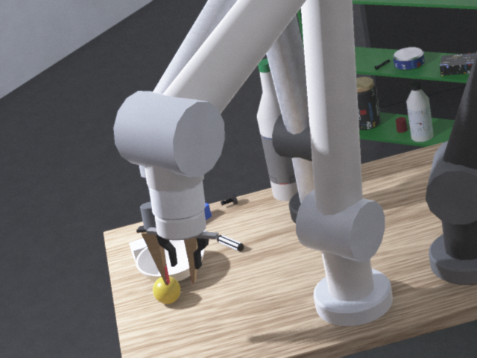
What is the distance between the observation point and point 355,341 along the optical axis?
1870mm

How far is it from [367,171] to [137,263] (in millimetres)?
549

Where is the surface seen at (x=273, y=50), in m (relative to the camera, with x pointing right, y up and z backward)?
(0.065, 0.235, -2.029)

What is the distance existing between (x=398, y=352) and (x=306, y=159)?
1.08 meters

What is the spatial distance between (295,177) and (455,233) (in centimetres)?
45.8

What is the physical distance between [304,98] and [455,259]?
0.41 metres

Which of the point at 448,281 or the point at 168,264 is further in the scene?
the point at 168,264

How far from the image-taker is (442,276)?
6.416 feet

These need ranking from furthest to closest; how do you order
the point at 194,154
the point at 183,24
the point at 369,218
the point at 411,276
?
the point at 183,24
the point at 411,276
the point at 369,218
the point at 194,154

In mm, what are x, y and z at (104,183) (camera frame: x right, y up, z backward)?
(-514, -19, -4263)

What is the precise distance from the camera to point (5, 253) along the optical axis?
3940 mm

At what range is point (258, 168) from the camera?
4.12 metres

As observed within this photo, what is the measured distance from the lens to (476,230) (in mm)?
1915

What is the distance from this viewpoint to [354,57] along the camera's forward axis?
1758mm

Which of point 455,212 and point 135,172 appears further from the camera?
point 135,172

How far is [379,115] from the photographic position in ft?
10.78

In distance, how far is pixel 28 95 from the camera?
5.20 metres
